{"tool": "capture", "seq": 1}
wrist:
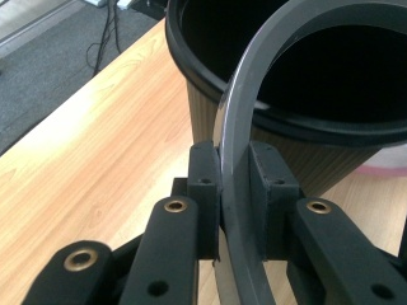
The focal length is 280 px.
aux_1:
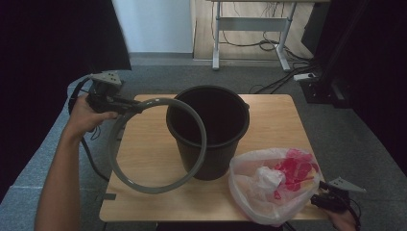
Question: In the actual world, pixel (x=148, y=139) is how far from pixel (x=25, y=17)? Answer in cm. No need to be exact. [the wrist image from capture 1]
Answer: Straight line: 171 centimeters.

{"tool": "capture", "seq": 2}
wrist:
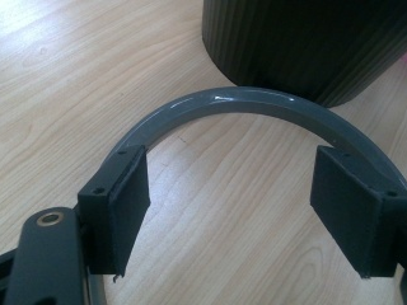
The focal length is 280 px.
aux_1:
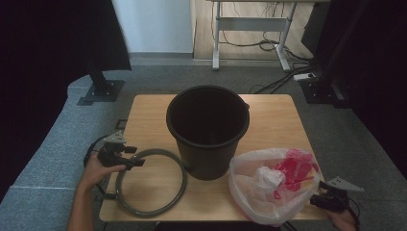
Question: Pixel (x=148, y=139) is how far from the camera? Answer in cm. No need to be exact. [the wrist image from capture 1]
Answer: It's about 48 centimeters away.

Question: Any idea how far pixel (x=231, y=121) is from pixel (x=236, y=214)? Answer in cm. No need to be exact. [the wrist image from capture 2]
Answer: Just about 8 centimeters.

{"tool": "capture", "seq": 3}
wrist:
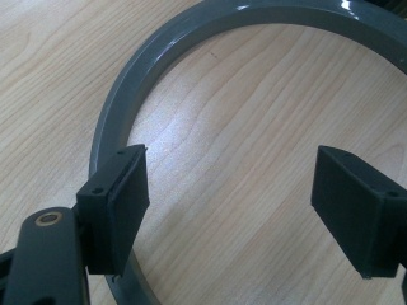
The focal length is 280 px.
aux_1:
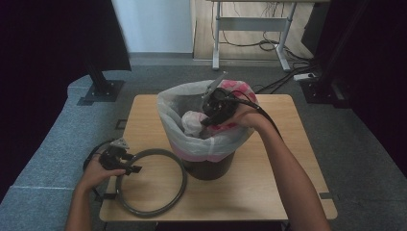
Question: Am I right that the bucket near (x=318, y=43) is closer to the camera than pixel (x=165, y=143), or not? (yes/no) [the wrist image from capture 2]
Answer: Yes.

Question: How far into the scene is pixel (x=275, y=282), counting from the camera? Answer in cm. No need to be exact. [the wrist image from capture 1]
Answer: 36 centimeters from the camera.

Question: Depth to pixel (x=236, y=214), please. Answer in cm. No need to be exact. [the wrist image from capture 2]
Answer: It's roughly 21 centimeters from the lens.

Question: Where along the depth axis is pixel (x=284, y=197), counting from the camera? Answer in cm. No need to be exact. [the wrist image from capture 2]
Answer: Its depth is about 22 centimeters.

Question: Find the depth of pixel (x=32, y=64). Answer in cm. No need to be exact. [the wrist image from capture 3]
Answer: That's 18 centimeters.

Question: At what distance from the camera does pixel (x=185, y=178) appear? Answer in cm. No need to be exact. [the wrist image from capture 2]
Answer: I'd estimate 22 centimeters.

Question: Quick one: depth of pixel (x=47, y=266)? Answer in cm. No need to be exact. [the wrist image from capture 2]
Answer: The camera is 6 centimeters from pixel (x=47, y=266).

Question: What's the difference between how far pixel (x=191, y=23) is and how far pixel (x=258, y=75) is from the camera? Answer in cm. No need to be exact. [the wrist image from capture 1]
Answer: Close to 16 centimeters.

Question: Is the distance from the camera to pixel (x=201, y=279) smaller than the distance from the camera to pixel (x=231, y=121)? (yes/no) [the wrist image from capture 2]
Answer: Yes.

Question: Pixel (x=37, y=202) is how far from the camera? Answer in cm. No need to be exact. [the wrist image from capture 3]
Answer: Looks like 16 centimeters.

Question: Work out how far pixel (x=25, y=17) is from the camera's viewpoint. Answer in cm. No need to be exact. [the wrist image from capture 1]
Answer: Roughly 165 centimeters.

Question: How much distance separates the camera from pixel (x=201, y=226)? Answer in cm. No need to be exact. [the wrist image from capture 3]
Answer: It's 16 centimeters away.

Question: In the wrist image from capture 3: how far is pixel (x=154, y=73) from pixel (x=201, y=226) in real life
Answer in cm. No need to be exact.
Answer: approx 10 centimeters

